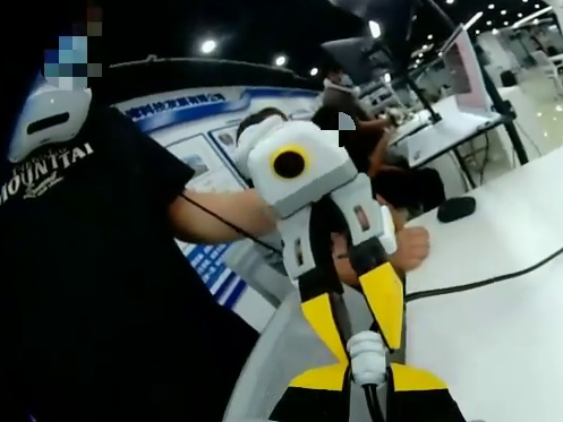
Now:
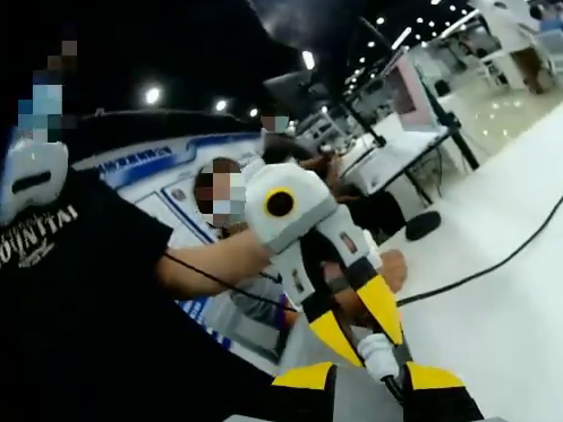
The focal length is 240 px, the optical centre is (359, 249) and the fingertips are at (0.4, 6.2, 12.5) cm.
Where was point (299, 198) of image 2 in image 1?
[312, 161]
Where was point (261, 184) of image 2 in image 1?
[271, 141]
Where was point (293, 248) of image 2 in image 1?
[302, 214]
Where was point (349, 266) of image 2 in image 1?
[357, 246]
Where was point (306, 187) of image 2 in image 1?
[322, 149]
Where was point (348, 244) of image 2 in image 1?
[361, 220]
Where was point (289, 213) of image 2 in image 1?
[299, 176]
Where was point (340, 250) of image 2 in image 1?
[351, 225]
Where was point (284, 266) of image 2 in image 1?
[289, 232]
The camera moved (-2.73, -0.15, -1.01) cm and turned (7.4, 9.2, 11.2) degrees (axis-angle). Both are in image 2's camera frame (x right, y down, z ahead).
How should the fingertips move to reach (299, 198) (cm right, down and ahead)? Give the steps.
Same point in image 1: (312, 161)
Lens distortion: small
Corrected for the turn = (312, 161) rotated by (-7.4, -9.2, -11.2) degrees = (259, 206)
Shift in x = 259 - 299 = -40 px
Pixels from centre = 259 - 359 = -100 px
Depth = (focal length · move right - pixels from centre · move ahead) / shift = (240 · (-2.73) - (-100) · (-1.01)) / (-40) = (-655.2 - 101) / (-40) = -756.2 / (-40) = 18.9 cm
Right of the camera ≈ -4.9 cm
Down from the camera ≈ -4.2 cm
From the fingertips = (right, down, depth) - fingertips = (-4.9, -4.2, 18.9) - (0.4, 6.2, 12.5) = (-5.3, -10.4, 6.4) cm
If I closed now, would that point be between the fingertips? no
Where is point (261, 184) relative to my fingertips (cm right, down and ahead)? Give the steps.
Same point in image 1: (271, 141)
Lens distortion: too large to triangulate
Depth ≈ 17.2 cm
Right of the camera ≈ -7.7 cm
Down from the camera ≈ -5.1 cm
From the fingertips = (right, down, depth) - fingertips = (-7.7, -5.1, 17.2) - (0.4, 6.2, 12.5) = (-8.1, -11.3, 4.7) cm
If I closed now, would that point be between the fingertips? no
